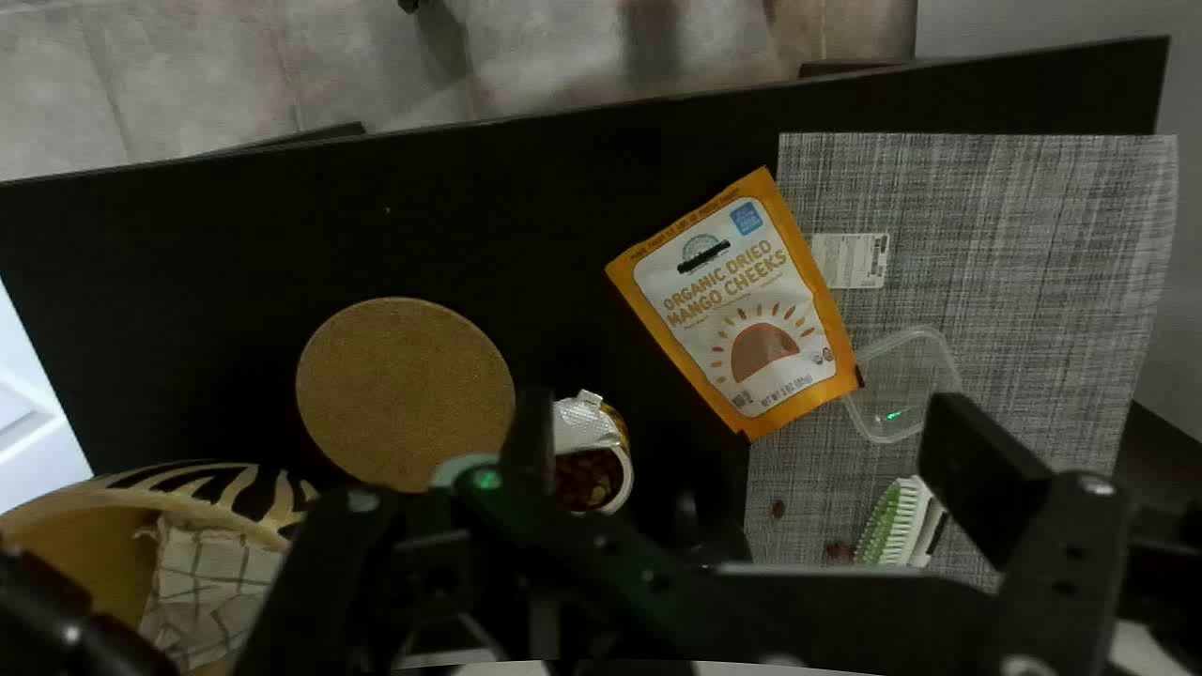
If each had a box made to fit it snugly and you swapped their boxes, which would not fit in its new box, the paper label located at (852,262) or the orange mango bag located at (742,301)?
The orange mango bag.

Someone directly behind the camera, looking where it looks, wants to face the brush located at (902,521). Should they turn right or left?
Right.

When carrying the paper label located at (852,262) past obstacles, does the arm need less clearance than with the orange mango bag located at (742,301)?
Yes.

